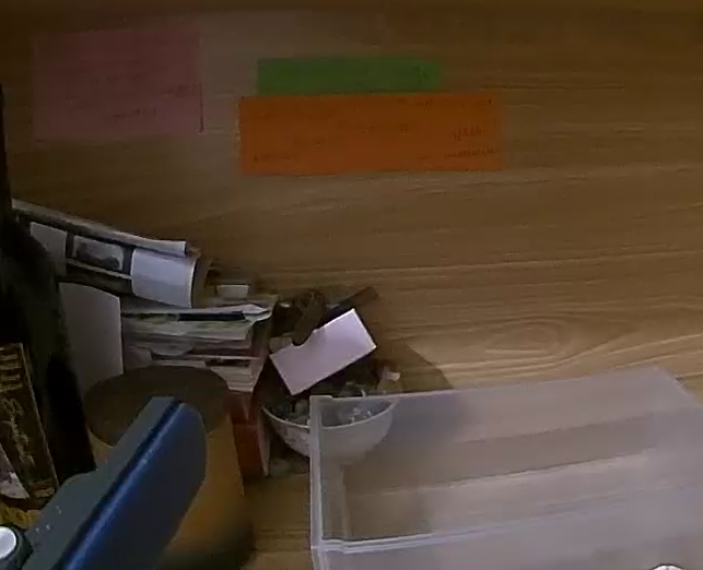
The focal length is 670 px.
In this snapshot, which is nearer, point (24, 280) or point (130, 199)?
point (24, 280)

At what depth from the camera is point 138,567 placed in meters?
0.088

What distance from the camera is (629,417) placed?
1.514 feet

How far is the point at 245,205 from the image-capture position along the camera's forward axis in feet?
1.721

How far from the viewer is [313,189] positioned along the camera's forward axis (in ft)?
1.712

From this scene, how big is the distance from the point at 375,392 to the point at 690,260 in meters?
0.304

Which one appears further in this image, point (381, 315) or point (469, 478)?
point (381, 315)

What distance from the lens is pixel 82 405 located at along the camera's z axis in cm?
36.7

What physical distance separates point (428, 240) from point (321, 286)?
0.093 m

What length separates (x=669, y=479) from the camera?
17.01 inches

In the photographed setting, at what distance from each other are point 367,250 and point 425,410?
0.477 feet

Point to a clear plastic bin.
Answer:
(530,511)

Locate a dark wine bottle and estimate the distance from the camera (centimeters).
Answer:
(0, 336), 31.4 centimeters

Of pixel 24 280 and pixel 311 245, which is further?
pixel 311 245

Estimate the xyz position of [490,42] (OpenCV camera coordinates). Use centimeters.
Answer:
(10.4, -18.8, 48.8)

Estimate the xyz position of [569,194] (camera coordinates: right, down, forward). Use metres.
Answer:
(0.178, -0.073, 0.526)

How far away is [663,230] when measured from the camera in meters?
0.536

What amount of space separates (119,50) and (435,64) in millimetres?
251

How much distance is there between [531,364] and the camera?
56.8 cm

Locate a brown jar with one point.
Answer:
(222,498)
